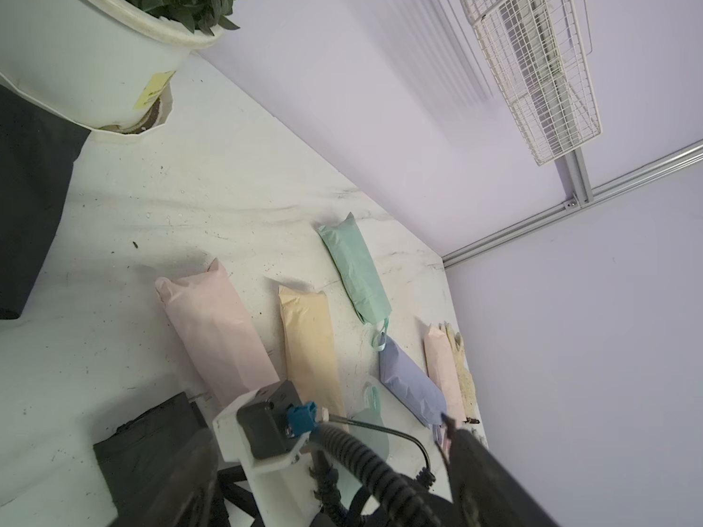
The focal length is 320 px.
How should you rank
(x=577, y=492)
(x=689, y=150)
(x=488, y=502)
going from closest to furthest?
(x=488, y=502), (x=577, y=492), (x=689, y=150)

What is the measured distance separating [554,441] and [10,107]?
1009 millimetres

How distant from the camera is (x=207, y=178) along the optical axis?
0.387 meters

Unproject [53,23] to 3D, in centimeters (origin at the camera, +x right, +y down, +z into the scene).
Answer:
(-20.2, -15.2, 20.9)

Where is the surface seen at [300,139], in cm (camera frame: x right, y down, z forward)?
(-9.7, -21.7, 59.8)

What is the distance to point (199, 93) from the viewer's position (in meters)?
0.428

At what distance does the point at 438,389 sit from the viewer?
0.582m

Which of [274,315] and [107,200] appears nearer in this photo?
[107,200]

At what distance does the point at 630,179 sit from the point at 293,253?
0.853 metres

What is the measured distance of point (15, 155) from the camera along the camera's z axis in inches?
8.66

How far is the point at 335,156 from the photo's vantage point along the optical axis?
26.43 inches

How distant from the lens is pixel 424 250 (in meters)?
0.917

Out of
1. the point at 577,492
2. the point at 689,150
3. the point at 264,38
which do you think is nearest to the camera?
the point at 264,38

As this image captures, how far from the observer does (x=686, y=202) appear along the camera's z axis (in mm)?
751

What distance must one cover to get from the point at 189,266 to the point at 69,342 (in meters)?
0.119

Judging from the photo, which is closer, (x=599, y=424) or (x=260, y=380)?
(x=260, y=380)

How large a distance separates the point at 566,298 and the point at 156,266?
2.969 ft

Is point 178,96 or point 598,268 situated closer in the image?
point 178,96

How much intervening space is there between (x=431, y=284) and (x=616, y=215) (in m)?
0.478

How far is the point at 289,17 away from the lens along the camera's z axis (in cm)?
46.1

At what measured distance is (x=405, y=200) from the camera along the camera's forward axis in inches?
31.92

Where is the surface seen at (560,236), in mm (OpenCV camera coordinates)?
(564, -69, 887)

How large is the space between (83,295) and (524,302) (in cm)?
93.6
